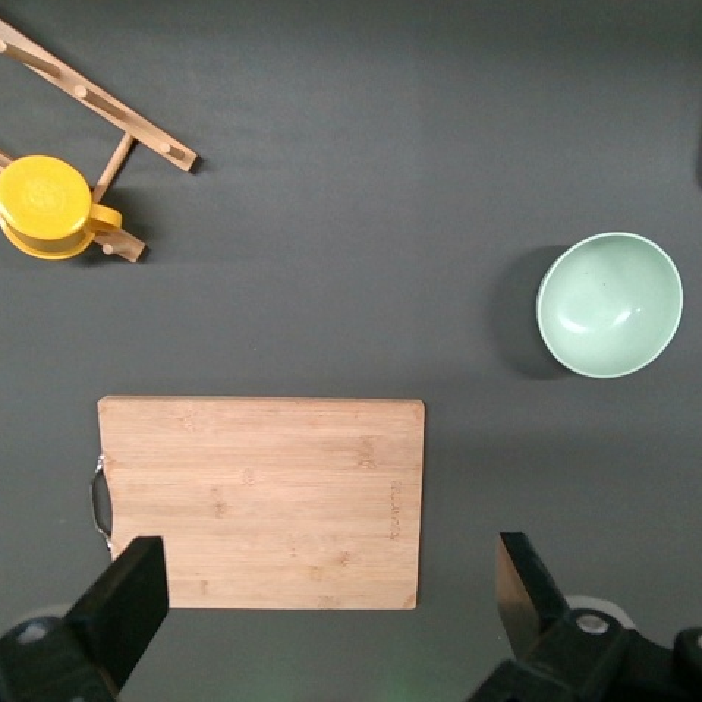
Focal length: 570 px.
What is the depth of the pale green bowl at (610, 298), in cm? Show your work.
Real span ≈ 13.1 cm
Edges: (537, 305), (682, 305)
Span in the image = 682 - 537 = 145 px
Depth = focal length · real span / span in the image = 570 · 13.1 / 145 = 51.5 cm
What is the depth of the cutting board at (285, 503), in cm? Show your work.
Real span ≈ 32.5 cm
Edges: (112, 501), (420, 505)
Span in the image = √((420 - 112)² + (505 - 501)²) = 308 px
Depth = focal length · real span / span in the image = 570 · 32.5 / 308 = 60.1 cm
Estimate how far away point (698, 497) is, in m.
0.620
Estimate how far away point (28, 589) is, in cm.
62.8
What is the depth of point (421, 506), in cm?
61.4
